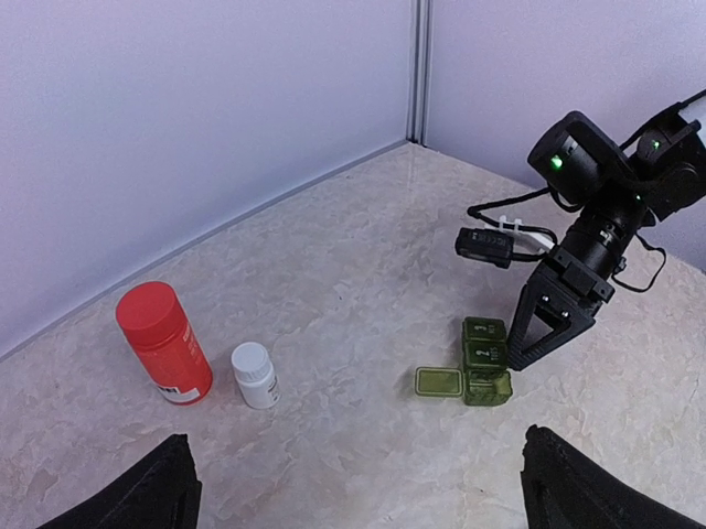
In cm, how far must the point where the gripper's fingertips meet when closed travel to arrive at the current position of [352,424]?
22.5

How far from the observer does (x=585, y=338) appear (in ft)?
1.193

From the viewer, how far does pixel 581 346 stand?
35.6 cm

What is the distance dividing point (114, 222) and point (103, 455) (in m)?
0.291

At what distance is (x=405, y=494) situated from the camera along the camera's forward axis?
25.6 centimetres

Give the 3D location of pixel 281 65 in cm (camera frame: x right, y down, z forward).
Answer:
(-10.5, -29.0, 51.1)

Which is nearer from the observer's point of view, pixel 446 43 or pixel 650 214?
pixel 650 214

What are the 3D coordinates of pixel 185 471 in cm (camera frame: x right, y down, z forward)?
(-4.6, 5.6, 8.9)

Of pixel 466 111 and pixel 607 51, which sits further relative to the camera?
pixel 466 111

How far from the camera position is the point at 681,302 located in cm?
39.5

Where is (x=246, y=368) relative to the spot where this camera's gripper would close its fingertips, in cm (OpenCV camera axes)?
(-8.3, 2.8, 18.8)

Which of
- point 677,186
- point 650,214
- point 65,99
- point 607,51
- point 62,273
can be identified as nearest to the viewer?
point 677,186

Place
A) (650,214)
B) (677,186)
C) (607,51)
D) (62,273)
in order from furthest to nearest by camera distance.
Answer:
(607,51) → (62,273) → (650,214) → (677,186)

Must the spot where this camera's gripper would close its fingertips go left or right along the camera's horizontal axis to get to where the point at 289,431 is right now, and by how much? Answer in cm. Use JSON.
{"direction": "left", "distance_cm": 5.5}

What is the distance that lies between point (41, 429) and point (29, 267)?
200 millimetres

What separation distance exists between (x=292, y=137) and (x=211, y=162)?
0.147m

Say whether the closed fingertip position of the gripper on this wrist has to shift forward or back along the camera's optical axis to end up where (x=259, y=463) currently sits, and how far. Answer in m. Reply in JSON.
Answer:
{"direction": "forward", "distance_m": 0.181}

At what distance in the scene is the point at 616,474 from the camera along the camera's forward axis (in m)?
0.245

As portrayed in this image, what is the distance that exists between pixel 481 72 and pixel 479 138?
13.5cm

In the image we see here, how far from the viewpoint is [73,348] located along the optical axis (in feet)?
1.164

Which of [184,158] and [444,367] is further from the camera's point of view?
[184,158]

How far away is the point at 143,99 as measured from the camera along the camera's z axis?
390mm

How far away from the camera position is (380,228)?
0.520m

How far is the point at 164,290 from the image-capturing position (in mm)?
274

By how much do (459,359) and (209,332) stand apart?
25.2 centimetres

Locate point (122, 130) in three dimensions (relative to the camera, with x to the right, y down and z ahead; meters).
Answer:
(-0.274, -0.159, 0.388)

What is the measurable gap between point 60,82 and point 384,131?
0.592 meters
